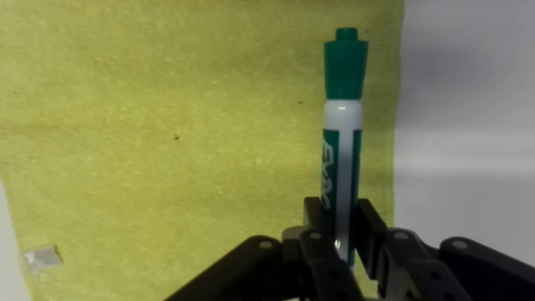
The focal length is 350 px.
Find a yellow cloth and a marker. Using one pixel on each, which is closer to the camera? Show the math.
Yellow cloth: pixel (154, 96), depth ≈ 25.0 cm
Marker: pixel (346, 50), depth ≈ 14.4 cm
Comparison: 14.4 < 25.0
Answer: marker
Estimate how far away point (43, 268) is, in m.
0.312
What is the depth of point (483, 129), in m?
0.220
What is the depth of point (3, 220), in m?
0.308
